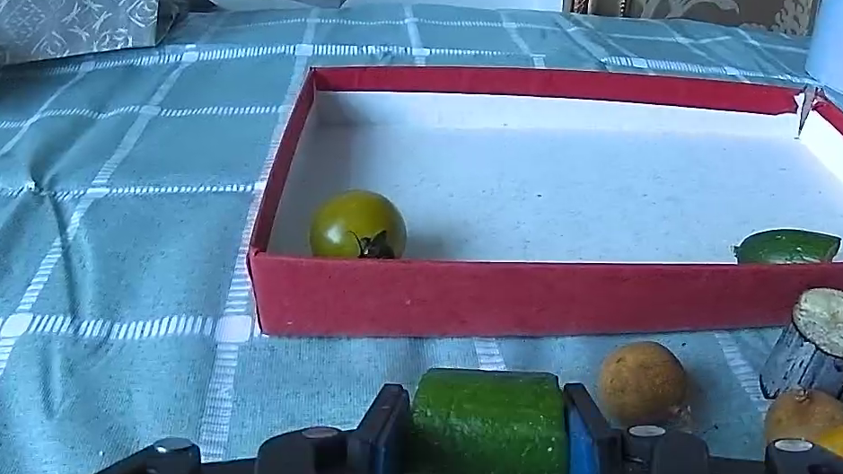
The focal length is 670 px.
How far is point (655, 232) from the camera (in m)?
0.298
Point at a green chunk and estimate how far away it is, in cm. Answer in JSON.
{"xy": [487, 442], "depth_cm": 13.0}
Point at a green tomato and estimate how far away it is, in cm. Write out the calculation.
Location: (357, 223)
Edge pixels: (311, 223), (404, 223)
Size in the image = 404 - 311 = 93 px
True size ≈ 3.3 cm
Distance = focal length * true size / size in the image = 670 * 3.3 / 93 = 23.8 cm
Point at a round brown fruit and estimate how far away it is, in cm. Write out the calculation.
Location: (642, 381)
Edge pixels: (597, 385), (687, 380)
Size in the image = sqrt((687 - 597)^2 + (385 - 380)^2) = 90 px
True size ≈ 2.7 cm
Distance = focal length * true size / size in the image = 670 * 2.7 / 90 = 20.1 cm
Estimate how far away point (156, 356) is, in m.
0.205
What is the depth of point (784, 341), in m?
0.210
